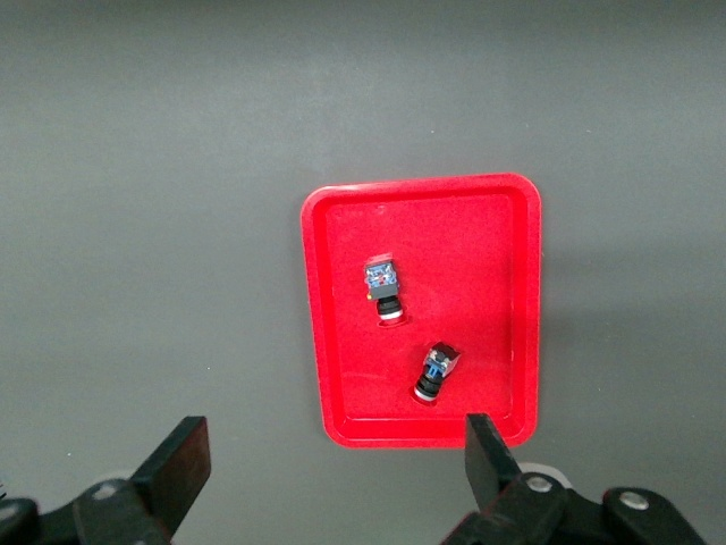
**The red tray: how wide?
1: 26cm
2: 53cm**
1

**What's the camera's distance to the red tray?
1: 51cm
2: 15cm
3: 95cm
4: 28cm**
1

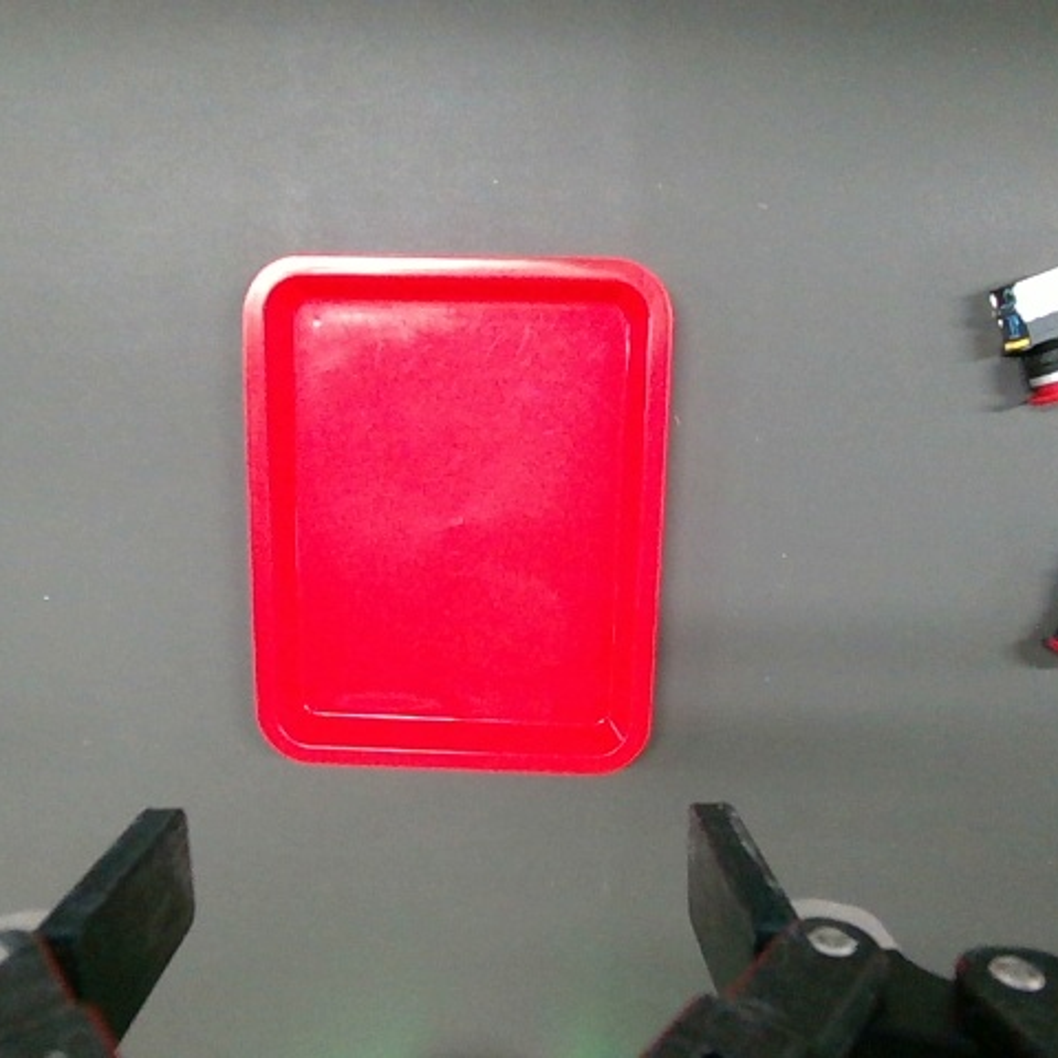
**What's the camera's distance to the red tray?
1: 56cm
2: 28cm**
1

